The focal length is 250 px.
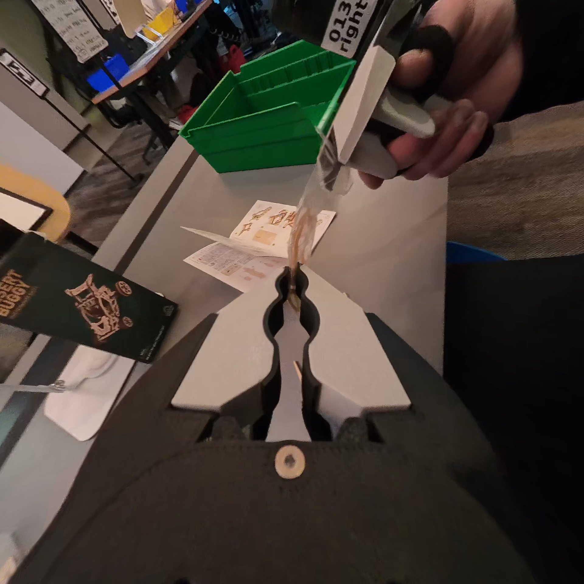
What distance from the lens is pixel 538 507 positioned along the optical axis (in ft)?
0.502

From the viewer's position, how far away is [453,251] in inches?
28.11

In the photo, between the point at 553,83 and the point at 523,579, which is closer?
the point at 523,579

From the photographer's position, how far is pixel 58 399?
39.1 cm

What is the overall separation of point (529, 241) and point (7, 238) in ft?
4.187

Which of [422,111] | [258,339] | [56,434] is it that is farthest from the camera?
[56,434]

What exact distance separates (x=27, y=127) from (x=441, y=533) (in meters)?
5.339

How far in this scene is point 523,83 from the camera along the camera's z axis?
0.186 metres

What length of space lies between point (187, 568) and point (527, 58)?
1.027 ft

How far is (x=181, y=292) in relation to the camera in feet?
1.319

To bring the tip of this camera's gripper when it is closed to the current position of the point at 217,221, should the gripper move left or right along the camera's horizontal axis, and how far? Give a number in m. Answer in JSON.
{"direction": "left", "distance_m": 0.140}

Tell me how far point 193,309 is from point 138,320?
0.072m

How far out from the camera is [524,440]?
17.0cm

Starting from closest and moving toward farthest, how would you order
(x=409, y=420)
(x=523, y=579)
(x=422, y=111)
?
(x=523, y=579)
(x=409, y=420)
(x=422, y=111)

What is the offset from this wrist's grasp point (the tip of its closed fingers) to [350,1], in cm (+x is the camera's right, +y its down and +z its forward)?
(4.3, -20.0, 3.0)

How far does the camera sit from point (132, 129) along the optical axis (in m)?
4.118

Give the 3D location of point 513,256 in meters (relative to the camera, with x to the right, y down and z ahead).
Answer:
(0.768, -0.124, 0.850)

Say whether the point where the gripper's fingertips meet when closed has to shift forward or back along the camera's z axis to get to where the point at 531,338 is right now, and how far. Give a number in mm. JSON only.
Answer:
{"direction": "forward", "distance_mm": 46}

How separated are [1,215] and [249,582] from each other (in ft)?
1.428

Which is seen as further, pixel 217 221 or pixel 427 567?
pixel 217 221

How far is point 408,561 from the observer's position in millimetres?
38

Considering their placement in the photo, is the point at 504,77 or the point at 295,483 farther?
the point at 504,77

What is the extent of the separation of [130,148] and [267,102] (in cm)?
421.6

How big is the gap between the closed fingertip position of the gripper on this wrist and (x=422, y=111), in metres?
0.126

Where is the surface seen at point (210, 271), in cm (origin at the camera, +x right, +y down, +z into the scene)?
(-11.0, -2.8, 32.9)

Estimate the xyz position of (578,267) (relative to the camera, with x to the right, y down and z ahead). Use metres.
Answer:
(0.263, -0.023, 0.225)

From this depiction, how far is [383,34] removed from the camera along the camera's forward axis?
5.15 inches
